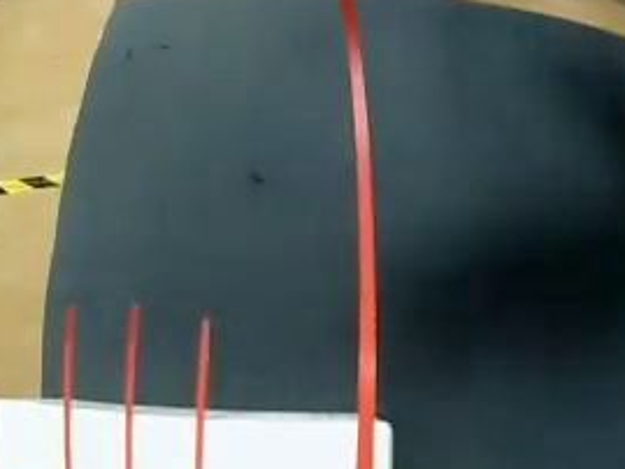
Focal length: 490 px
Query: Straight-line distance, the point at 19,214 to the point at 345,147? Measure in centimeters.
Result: roughly 120.6 centimetres
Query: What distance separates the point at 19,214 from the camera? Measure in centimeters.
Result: roughly 127.3 centimetres
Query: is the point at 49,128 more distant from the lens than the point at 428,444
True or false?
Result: true
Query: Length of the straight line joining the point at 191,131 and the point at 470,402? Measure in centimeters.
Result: roughly 36.4 centimetres
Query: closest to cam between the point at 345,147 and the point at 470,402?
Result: the point at 470,402
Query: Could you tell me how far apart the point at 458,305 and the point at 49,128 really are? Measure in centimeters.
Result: roughly 140.0 centimetres
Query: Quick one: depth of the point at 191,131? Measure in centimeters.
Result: roughly 46.9 centimetres
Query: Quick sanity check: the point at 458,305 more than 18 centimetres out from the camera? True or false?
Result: true
